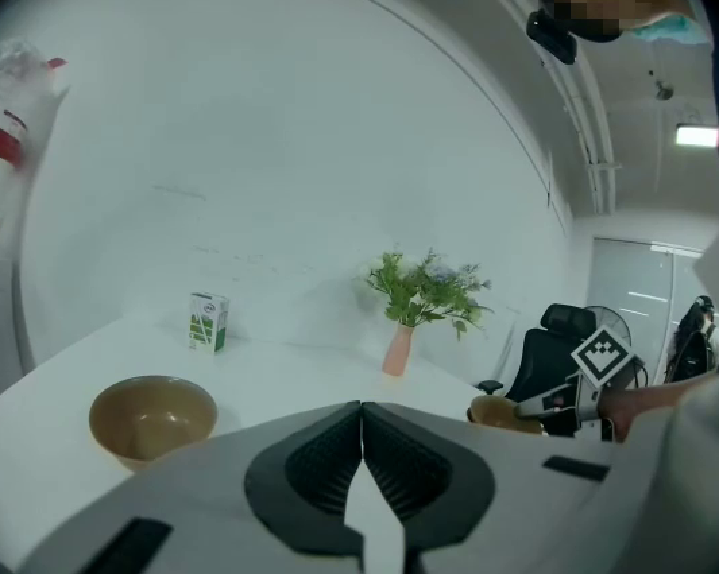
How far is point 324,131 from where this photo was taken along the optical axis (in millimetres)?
468

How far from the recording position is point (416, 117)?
23.42 inches

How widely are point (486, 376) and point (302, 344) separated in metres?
1.155

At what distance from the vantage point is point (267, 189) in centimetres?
43.0

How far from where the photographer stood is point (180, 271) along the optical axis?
363 millimetres

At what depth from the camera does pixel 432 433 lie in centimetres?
6.8

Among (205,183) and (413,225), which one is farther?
(413,225)

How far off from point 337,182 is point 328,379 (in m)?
0.478

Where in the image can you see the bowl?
[153, 418]

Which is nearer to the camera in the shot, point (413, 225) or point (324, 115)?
point (324, 115)

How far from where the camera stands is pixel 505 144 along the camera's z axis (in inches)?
35.33

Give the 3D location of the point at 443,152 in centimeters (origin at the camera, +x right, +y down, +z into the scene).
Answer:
(31.3, -51.1, 66.8)

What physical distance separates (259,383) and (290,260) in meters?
0.290

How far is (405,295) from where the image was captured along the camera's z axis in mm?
479

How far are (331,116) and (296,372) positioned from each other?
2.121 feet

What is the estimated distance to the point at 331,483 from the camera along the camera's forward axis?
0.218ft

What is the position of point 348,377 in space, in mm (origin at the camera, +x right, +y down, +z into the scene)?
(-23, 195, 409)

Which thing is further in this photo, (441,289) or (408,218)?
(408,218)
